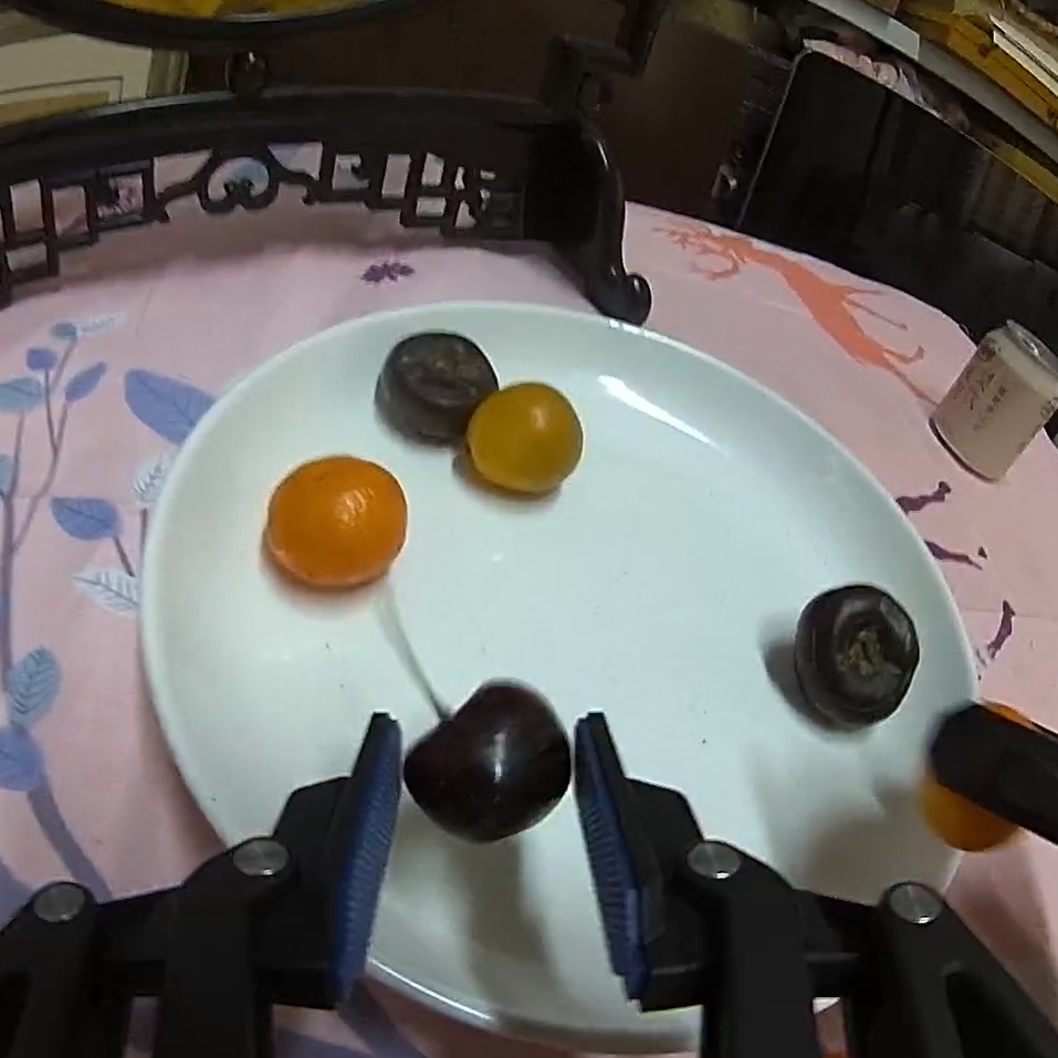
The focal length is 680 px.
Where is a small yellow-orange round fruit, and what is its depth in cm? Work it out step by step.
Position in the image: (525, 437)
Endpoints: (463, 440), (583, 440)
Span in the image = 583 − 463 = 120 px
Actual span ≈ 3.8 cm
Depth = focal length × actual span / span in the image = 680 × 3.8 / 120 = 21.5 cm
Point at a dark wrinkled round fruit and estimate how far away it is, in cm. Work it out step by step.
Position in the image: (437, 385)
Endpoints: (401, 435), (465, 336)
Span in the image = √((465 − 401)² + (435 − 336)²) = 118 px
Actual span ≈ 4.2 cm
Depth = focal length × actual span / span in the image = 680 × 4.2 / 118 = 24.2 cm
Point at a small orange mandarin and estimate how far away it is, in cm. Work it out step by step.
Position in the image: (337, 523)
Endpoints: (265, 524), (407, 524)
Span in the image = 407 − 265 = 142 px
Actual span ≈ 3.7 cm
Depth = focal length × actual span / span in the image = 680 × 3.7 / 142 = 17.7 cm
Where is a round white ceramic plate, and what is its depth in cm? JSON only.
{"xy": [705, 387], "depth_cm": 26.3}
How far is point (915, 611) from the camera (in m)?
0.207
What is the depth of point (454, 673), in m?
0.180
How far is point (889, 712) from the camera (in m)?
0.179
